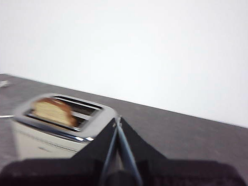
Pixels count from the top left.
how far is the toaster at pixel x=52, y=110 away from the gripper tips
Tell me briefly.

I estimate 340 mm.

